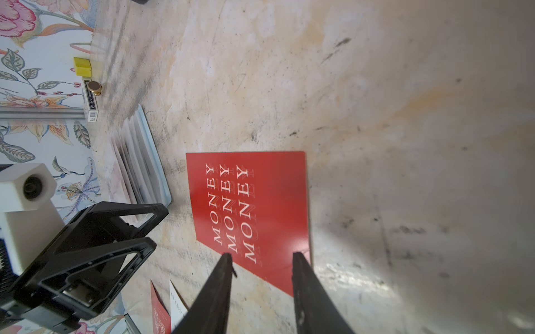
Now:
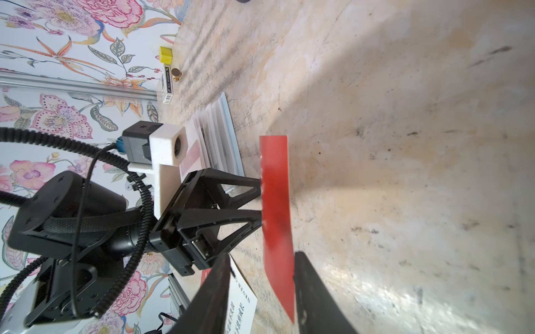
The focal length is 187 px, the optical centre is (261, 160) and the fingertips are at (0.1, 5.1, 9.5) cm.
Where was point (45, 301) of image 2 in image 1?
out of view
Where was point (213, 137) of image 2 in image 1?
[134, 156]
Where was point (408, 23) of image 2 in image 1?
[273, 18]
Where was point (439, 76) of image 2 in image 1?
[304, 72]
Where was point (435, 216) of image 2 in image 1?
[321, 217]
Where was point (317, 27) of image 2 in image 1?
[205, 27]
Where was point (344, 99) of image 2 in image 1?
[237, 103]
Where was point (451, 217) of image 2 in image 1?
[333, 216]
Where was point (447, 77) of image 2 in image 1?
[309, 73]
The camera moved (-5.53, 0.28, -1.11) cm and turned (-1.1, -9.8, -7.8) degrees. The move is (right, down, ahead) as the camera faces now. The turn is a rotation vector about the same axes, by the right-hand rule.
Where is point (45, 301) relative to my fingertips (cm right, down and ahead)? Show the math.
In image 1: out of view, so can't triangulate
Depth ~ 19.3 cm
Right of the camera ~ -22.2 cm
Down from the camera ~ 13.7 cm
From the fingertips = (right, down, depth) - fingertips = (-22.2, 13.7, 19.3) - (0.1, 5.1, 9.5) = (-22.3, 8.6, 9.8) cm
Between the fingers? no
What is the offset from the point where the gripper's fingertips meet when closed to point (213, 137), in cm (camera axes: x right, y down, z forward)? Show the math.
In image 1: (134, 156)
Lens distortion: small
Corrected for the turn = (134, 156) rotated by (1.1, 9.8, 7.8) degrees = (178, 139)
Disparity in x = 178 - 213 = -35 px
Pixels from centre = 178 - 261 = -83 px
Depth = (focal length * move right - pixels from centre * move ahead) / disparity = (187 * (-5.53) - (-83) * (-1.11)) / (-35) = (-1034.11 - 92.13) / (-35) = -1126.24 / (-35) = 32.2 cm
Right of the camera ~ -8.2 cm
Down from the camera ~ -3.6 cm
From the fingertips = (right, down, depth) - fingertips = (-8.2, -3.6, 32.2) - (0.1, 5.1, 9.5) = (-8.3, -8.7, 22.7) cm
Between the fingers? no
